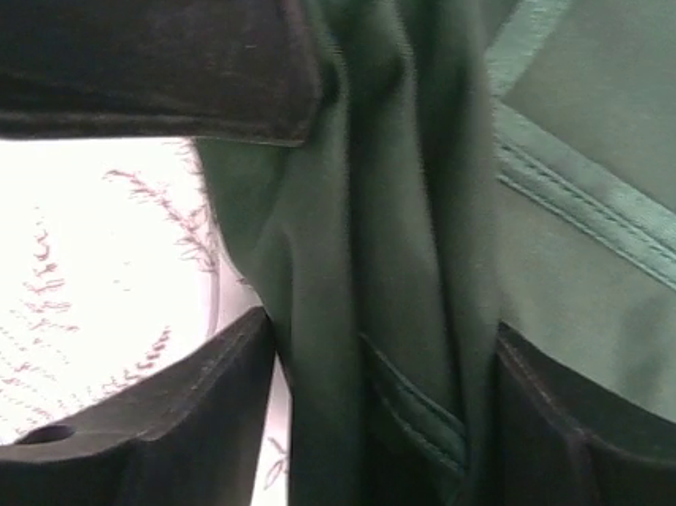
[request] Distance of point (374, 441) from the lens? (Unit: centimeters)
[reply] Roughly 14.0 centimeters.
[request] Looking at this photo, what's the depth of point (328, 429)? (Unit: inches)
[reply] Roughly 5.2 inches.
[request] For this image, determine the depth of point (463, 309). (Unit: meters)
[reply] Roughly 0.132 meters.
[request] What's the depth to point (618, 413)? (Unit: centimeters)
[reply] Roughly 8.2 centimeters.
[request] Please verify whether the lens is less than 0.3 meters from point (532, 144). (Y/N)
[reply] Y.
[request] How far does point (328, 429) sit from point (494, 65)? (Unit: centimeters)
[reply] Roughly 8.6 centimeters.
